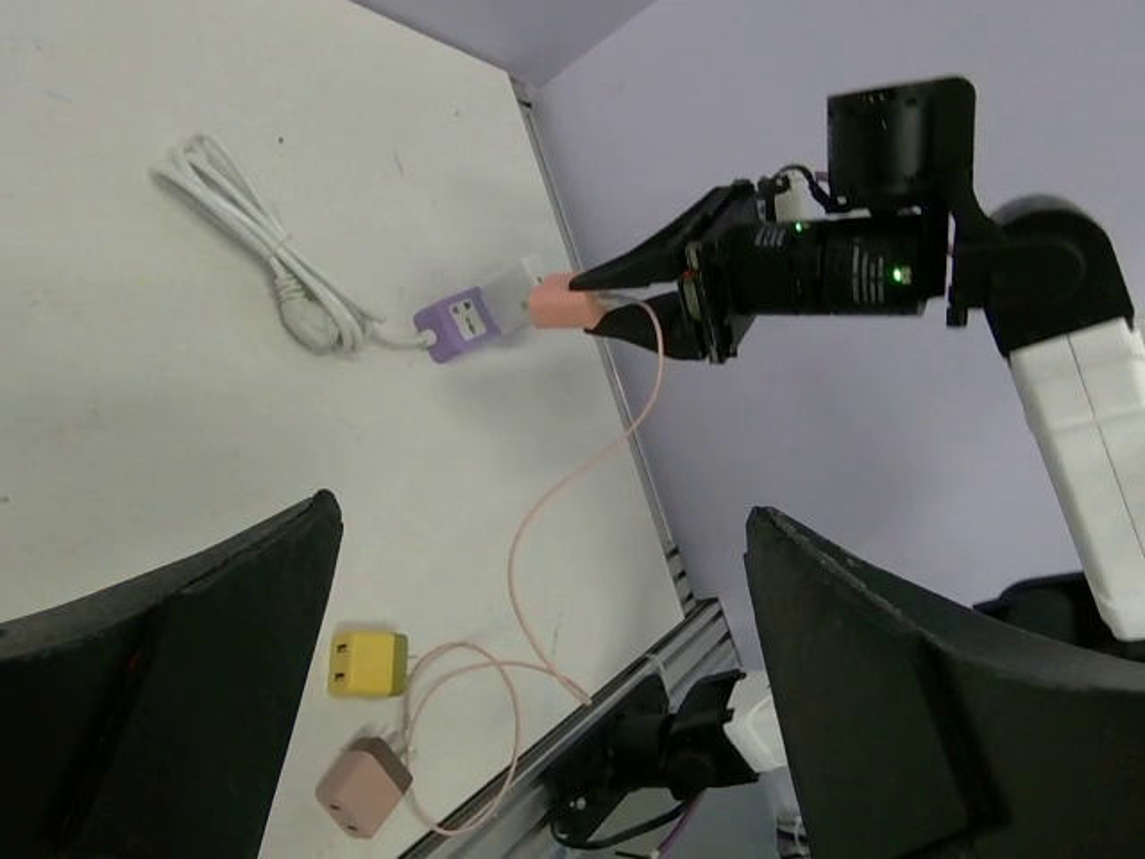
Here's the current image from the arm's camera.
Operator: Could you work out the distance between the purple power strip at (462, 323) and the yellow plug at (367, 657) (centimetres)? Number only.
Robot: 29.1
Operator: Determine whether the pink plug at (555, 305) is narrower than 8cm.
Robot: Yes.
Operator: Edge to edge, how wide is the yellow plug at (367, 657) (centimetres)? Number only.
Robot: 5.0
